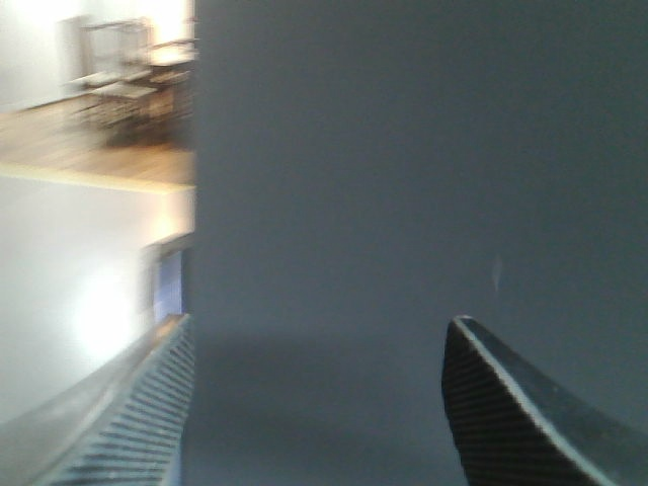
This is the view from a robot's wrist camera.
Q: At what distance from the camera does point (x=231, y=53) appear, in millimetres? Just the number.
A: 302
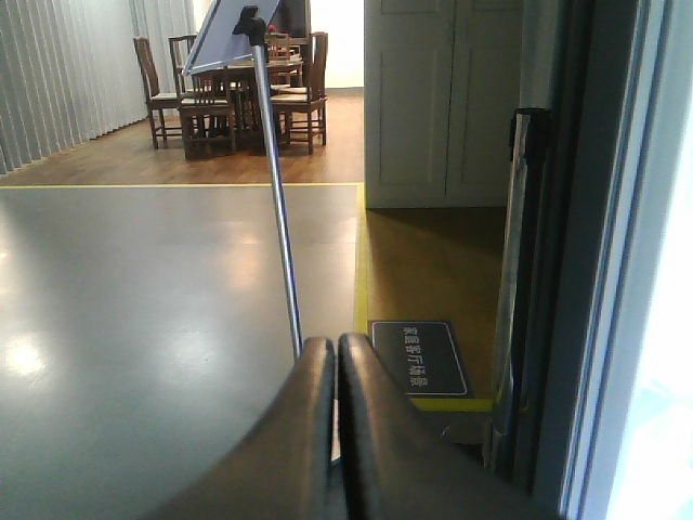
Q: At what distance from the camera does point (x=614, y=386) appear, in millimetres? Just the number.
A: 531
